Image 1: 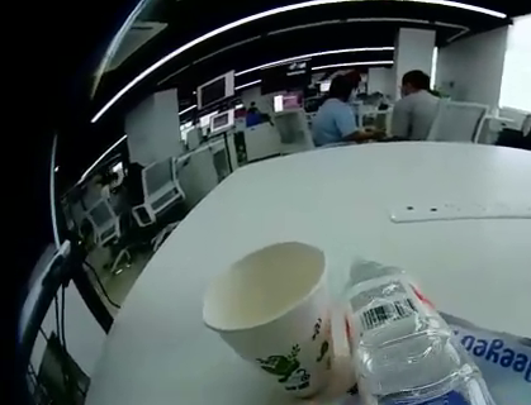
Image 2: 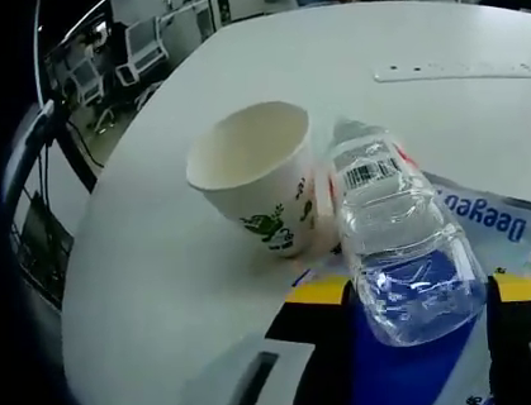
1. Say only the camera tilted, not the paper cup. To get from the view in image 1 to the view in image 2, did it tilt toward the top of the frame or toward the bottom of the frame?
toward the bottom of the frame
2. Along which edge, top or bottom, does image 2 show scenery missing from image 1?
bottom
